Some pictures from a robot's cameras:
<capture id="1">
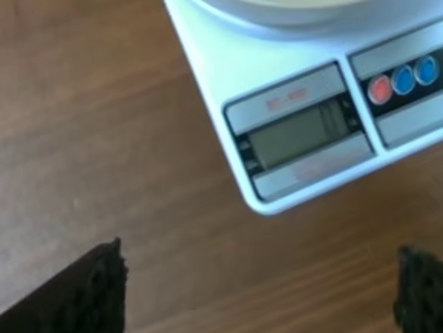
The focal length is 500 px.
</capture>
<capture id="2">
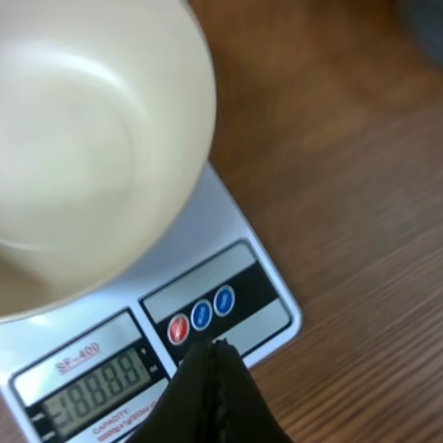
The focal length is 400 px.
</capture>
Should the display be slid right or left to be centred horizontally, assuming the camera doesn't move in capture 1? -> left
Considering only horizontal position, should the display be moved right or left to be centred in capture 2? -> right
